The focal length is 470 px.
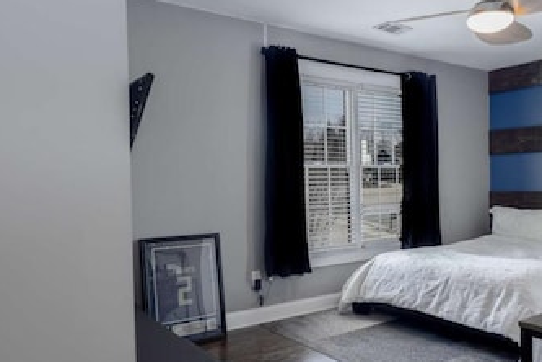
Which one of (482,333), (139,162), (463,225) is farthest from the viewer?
(463,225)

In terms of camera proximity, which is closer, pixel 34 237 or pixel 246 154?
pixel 34 237

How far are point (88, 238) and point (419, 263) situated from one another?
2.88 metres

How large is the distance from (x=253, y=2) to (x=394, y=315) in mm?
2686

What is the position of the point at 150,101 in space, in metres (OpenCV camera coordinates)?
(-0.82, -0.55, 3.53)

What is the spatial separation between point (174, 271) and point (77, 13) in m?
2.57

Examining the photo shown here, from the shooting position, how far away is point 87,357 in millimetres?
1206

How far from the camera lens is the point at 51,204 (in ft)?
3.81

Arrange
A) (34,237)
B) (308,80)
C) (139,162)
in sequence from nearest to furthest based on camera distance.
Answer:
(34,237)
(139,162)
(308,80)

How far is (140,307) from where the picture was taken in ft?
11.4

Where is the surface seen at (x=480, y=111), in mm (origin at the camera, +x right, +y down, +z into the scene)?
(2471, -812, 5225)

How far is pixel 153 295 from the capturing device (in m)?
3.42

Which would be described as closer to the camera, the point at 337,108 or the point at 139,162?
the point at 139,162

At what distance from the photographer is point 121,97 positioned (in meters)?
1.25

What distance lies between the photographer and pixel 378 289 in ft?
12.3

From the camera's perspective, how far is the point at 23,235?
3.72 ft

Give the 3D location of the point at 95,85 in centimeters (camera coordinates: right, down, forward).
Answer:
(-40, -23, 121)

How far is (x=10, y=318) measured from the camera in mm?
1123

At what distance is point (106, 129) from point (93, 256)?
1.00 feet

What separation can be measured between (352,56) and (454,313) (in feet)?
8.16

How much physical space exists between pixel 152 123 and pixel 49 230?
2.47 meters

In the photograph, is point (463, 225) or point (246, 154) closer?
point (246, 154)

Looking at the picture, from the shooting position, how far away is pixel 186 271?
3.58 metres
